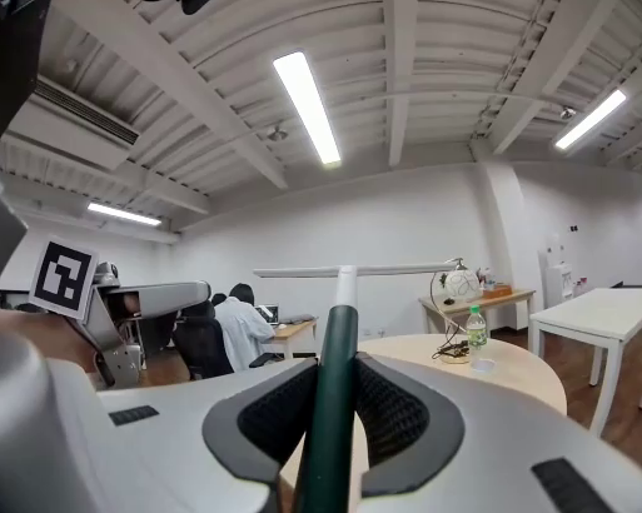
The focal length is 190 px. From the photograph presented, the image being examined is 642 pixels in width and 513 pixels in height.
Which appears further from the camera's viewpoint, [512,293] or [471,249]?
[471,249]

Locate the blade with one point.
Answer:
(354,269)

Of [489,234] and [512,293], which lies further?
[489,234]

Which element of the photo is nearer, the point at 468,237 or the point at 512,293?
the point at 512,293

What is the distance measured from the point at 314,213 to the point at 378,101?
5.611ft

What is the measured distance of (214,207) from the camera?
321.4 centimetres

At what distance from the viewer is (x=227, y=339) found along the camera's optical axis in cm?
121.2

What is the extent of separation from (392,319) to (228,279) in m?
2.761

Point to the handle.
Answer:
(328, 418)

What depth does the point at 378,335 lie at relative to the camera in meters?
2.509

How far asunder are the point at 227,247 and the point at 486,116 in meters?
4.498

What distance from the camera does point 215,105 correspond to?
4.422 feet

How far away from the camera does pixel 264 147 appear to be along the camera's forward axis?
2.176 meters

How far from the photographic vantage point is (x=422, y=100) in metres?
1.582

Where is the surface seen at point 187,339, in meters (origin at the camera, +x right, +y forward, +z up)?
(-0.828, 0.991, -0.506)

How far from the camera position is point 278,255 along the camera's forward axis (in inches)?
115.71

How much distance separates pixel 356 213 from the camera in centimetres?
266.7

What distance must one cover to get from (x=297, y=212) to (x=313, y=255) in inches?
29.00

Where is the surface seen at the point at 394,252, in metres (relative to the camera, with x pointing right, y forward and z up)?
(1.026, 2.503, 0.060)
